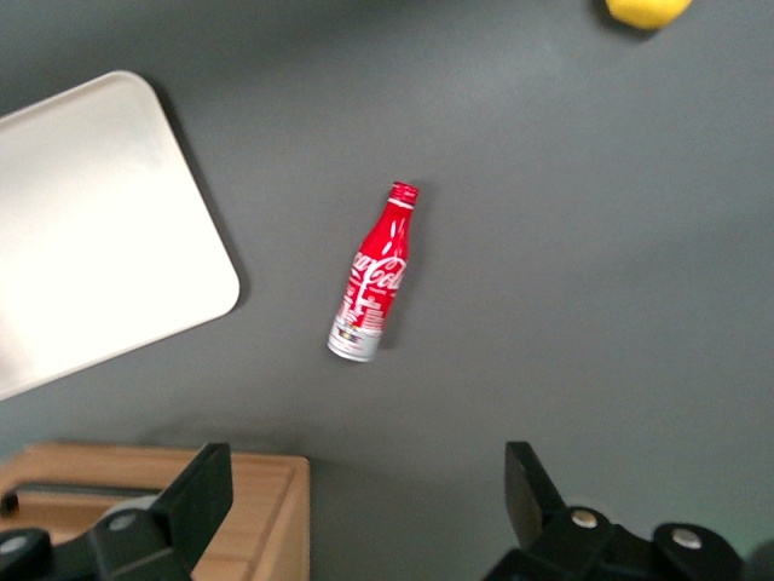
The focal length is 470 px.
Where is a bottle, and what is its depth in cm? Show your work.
Location: (380, 260)
Opposite edges: (348, 358), (406, 184)
Size in the image = sqrt((406 - 348)**2 + (358 - 184)**2) = 183 px
Real size ~ 18.6 cm
Distance from the camera = focal length * real size / size in the image = 470 * 18.6 / 183 = 47.8 cm
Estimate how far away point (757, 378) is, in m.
0.530
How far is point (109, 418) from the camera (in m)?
0.546
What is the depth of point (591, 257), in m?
0.503
